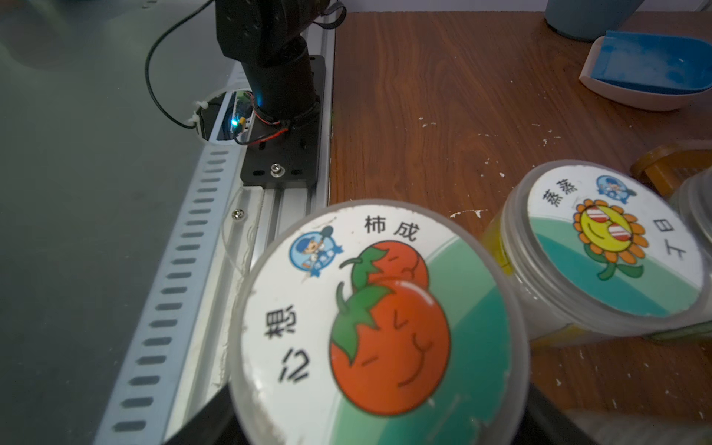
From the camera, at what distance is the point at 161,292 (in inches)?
7.60

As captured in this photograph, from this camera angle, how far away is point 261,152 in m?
0.25

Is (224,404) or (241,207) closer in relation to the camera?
(224,404)

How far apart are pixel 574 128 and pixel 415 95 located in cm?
19.3

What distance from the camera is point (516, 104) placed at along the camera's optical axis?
1.046 feet

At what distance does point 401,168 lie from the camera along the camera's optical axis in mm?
261

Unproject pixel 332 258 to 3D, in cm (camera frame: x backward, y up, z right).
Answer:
(-7.3, -1.0, -0.9)

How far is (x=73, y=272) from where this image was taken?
19.8 centimetres

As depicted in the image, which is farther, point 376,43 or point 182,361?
point 376,43

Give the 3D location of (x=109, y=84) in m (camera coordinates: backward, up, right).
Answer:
(-0.322, 0.166, -0.326)

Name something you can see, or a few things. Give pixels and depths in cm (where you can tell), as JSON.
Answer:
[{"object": "sunflower-lidded jar", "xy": [612, 247], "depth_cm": 11.9}, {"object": "tomato-lidded jar", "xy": [377, 319]}]

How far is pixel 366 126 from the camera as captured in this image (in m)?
0.29

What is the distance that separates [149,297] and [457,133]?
32.8cm

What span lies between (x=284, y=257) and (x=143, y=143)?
1.003 feet

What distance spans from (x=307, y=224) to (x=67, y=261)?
254 millimetres

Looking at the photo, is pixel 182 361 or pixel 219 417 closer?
pixel 219 417

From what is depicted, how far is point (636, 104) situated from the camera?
303 millimetres

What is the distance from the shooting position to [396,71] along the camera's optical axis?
0.35 metres
